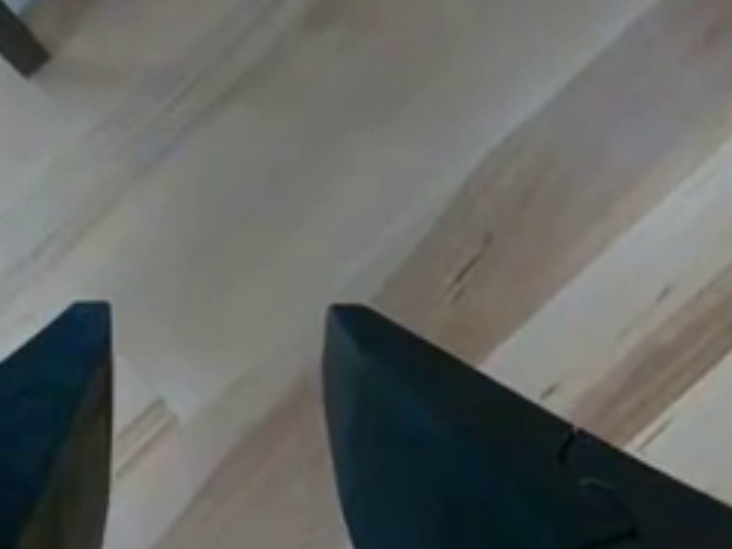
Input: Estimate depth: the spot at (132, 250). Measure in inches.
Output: 12.1 inches
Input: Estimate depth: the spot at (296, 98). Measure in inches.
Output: 12.3 inches
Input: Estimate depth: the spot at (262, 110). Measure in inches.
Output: 12.3 inches
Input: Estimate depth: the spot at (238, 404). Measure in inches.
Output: 12.2 inches
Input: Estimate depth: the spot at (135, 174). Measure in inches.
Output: 12.1 inches
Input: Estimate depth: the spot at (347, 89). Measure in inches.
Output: 12.4 inches
